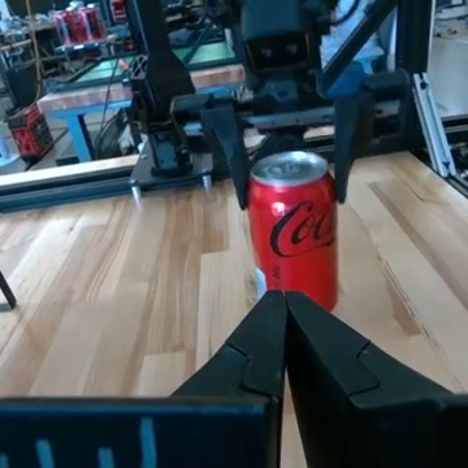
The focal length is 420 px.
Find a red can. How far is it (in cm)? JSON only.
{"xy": [291, 199], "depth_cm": 27.3}
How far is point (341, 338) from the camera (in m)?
0.08
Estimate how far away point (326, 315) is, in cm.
8.9
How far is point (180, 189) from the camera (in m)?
0.63
